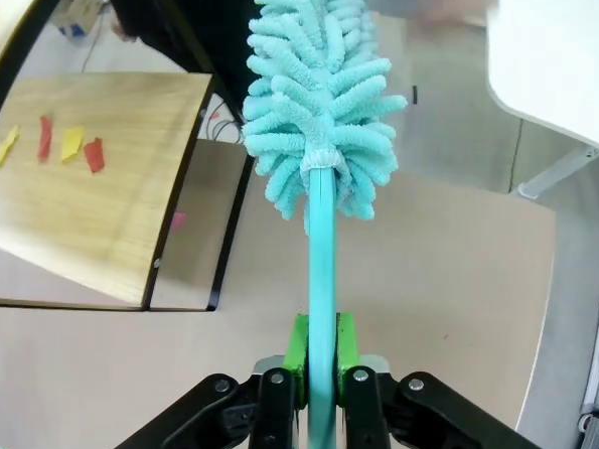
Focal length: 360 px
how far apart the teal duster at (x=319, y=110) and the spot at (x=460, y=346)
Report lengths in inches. about 13.7 inches
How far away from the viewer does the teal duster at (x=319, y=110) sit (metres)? about 0.131 metres
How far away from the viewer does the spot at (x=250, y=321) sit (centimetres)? about 40.3 centimetres
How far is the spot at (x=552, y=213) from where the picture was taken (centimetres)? about 38.5 centimetres
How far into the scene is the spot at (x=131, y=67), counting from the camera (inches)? about 61.9 inches
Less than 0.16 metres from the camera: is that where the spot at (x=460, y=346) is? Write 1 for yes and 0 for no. 0
